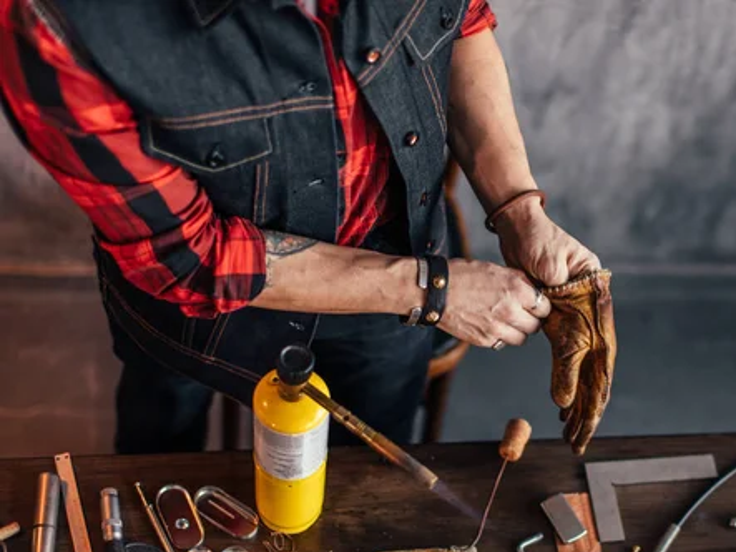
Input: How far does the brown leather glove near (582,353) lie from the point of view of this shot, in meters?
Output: 1.766 m
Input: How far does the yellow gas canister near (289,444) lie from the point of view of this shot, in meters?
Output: 1.638 m
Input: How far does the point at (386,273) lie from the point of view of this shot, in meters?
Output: 1.767 m
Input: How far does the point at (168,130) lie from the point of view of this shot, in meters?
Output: 1.577 m
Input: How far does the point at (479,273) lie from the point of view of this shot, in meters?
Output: 1.799 m
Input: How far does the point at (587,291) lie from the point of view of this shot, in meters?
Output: 1.785 m
